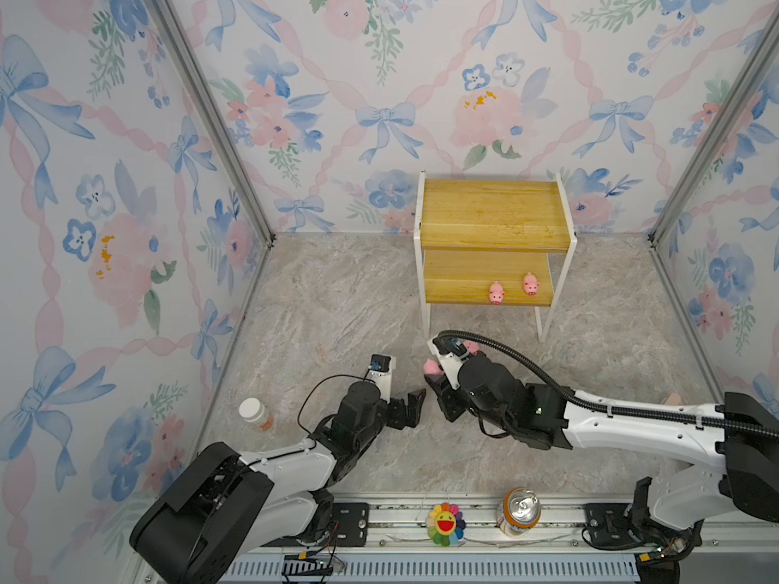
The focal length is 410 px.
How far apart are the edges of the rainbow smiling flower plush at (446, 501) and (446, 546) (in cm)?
7.1
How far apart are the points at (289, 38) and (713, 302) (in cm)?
116.0
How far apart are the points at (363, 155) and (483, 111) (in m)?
0.325
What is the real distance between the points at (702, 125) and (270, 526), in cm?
119.2
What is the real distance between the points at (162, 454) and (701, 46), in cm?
136.9
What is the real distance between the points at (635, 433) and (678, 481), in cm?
18.3
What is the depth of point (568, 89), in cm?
92.4
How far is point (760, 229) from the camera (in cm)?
86.8
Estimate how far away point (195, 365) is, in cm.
91.9
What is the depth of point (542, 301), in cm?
89.2
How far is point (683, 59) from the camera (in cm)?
86.6
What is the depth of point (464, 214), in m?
0.806
